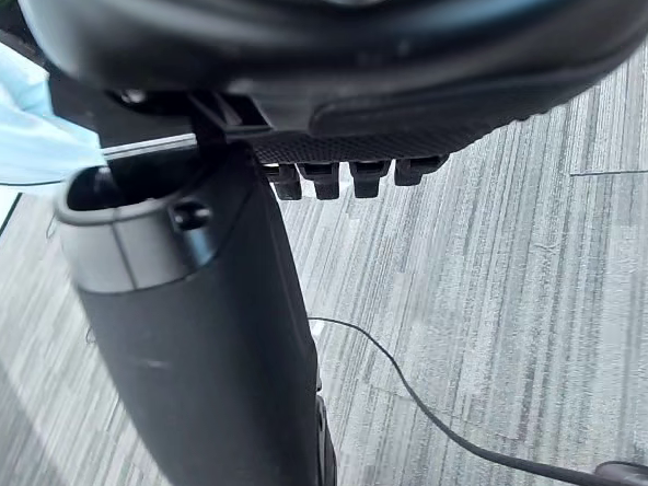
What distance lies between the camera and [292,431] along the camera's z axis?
7.3 cm

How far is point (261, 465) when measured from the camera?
0.07m

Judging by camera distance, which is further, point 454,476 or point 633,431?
point 454,476

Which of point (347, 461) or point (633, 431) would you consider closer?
point (633, 431)

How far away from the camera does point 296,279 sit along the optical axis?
7.9 centimetres

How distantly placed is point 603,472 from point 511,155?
56.6 cm

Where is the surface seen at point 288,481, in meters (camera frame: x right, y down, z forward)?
(-0.008, 0.054, 0.075)

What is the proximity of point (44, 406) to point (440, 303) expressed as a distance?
80.12 inches

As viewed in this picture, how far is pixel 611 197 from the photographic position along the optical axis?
1.861 feet

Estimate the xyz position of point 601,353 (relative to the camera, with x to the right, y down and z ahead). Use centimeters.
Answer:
(42.9, 17.0, 50.2)

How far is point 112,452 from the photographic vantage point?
1168 millimetres

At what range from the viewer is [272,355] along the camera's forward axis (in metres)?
0.07

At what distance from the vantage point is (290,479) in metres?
0.07

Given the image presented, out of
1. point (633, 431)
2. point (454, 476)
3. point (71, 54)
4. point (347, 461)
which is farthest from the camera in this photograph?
point (347, 461)

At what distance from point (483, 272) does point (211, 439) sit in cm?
67.5

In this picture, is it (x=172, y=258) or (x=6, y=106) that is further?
(x=6, y=106)

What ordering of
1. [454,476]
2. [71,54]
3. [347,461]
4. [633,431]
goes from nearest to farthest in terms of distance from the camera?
[71,54] < [633,431] < [454,476] < [347,461]

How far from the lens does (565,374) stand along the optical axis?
1.697 feet

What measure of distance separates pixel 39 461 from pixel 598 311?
2136 millimetres

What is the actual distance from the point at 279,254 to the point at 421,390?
66.8 centimetres

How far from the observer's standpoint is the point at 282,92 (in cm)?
5.2

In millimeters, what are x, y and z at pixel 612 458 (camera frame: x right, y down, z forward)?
(406, 303, 450)

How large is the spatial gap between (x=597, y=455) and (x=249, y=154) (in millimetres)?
653
